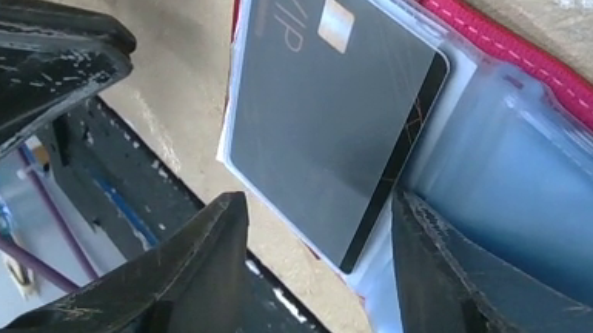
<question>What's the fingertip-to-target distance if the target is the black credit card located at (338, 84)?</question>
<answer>approx 0.031 metres</answer>
